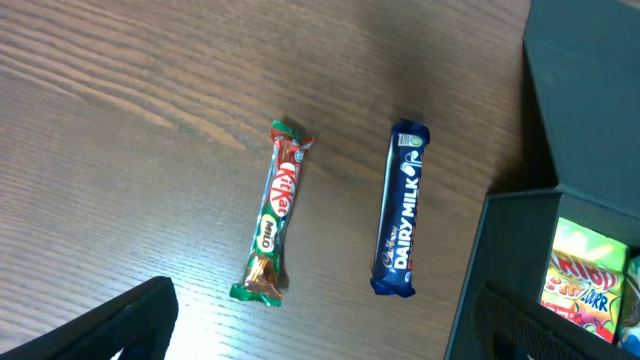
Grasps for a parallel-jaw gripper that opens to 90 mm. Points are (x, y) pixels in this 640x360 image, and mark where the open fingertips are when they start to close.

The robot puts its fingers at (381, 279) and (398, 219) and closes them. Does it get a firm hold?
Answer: No

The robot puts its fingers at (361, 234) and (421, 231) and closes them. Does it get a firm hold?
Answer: Yes

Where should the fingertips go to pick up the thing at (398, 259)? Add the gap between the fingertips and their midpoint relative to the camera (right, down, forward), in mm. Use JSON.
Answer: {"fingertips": [[370, 204], [420, 209]], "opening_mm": 44, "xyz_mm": [62, 22, 278]}

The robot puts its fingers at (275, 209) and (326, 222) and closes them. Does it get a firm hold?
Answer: No

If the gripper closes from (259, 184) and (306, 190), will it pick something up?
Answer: Yes

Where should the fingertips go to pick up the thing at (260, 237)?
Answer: [[250, 206], [302, 218]]

